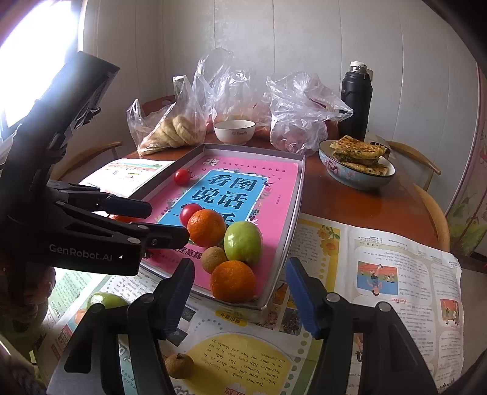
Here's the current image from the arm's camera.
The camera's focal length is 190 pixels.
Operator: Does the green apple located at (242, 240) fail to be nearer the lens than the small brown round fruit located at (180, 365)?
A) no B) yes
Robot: B)
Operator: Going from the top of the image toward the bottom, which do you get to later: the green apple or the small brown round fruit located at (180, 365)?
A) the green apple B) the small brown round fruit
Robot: B)
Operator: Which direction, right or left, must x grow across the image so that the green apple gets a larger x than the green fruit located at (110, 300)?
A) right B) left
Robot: A)
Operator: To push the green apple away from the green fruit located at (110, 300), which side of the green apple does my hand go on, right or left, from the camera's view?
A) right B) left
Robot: B)
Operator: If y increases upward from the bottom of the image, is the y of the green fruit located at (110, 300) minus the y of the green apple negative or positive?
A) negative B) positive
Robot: A)
